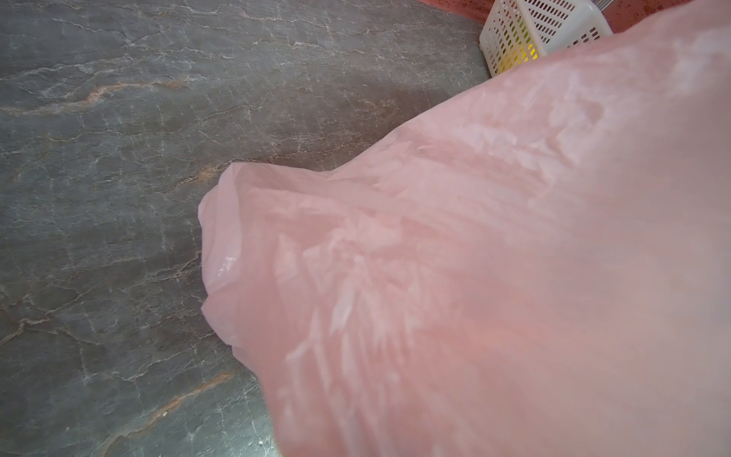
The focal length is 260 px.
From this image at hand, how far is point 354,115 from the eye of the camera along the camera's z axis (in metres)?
0.338

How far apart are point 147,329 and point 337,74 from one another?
1.099 ft

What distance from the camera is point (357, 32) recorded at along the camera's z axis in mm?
392

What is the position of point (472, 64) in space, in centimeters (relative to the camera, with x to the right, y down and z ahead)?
(20.5, -28.4, 48.0)

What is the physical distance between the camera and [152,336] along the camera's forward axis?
19.6 cm

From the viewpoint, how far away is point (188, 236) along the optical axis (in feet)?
0.740

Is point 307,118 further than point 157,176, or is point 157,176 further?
point 307,118

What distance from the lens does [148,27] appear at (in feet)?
0.895

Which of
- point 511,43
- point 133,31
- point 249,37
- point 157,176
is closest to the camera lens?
point 157,176

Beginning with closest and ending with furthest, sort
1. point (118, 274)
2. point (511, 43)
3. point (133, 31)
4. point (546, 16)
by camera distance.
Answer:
point (118, 274) → point (133, 31) → point (511, 43) → point (546, 16)

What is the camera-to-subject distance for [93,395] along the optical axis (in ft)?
0.575

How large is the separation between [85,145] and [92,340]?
0.498ft

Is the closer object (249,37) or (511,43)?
(249,37)

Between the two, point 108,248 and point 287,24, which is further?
point 287,24

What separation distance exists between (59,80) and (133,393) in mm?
259

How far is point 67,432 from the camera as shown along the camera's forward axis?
0.166 m

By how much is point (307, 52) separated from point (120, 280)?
315mm

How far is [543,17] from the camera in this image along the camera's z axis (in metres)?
0.509

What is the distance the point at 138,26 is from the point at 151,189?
0.179 m

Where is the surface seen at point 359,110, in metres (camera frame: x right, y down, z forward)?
(-0.005, -0.146, 0.344)

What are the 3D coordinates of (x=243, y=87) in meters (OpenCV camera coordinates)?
(-0.136, -0.148, 0.291)

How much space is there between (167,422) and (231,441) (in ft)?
0.154

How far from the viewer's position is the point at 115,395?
179 mm
